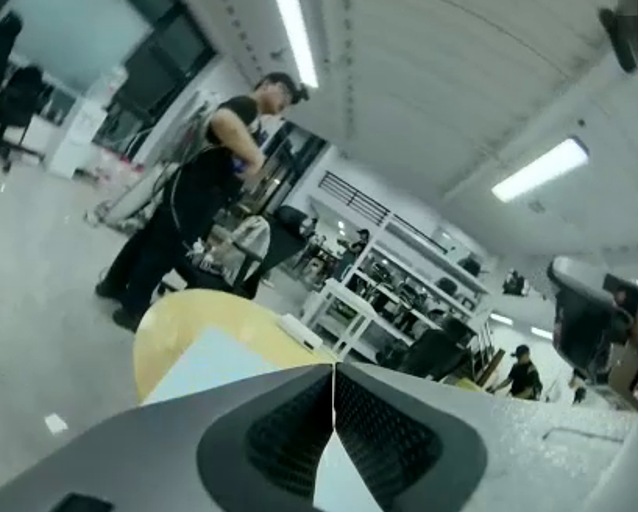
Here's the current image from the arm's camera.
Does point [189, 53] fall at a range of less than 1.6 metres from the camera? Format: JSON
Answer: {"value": false}
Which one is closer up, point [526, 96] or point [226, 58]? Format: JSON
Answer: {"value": "point [526, 96]"}
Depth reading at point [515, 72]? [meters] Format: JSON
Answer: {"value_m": 1.14}
